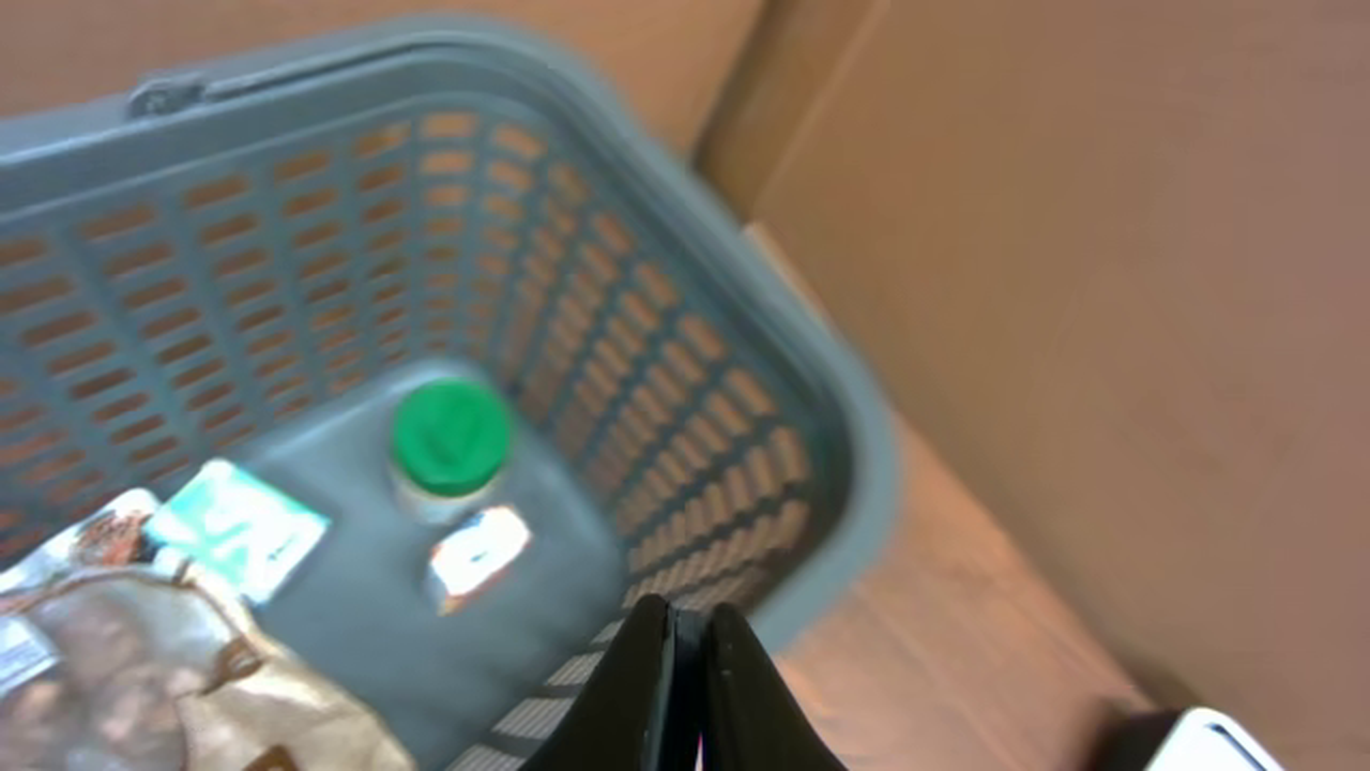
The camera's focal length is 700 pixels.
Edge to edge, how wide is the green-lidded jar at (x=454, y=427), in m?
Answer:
~0.062 m
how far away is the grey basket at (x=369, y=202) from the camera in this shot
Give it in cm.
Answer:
~35.0 cm
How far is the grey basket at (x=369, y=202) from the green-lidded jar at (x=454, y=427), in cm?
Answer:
~13.0 cm
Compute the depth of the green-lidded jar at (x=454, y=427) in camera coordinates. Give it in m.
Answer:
~0.400 m
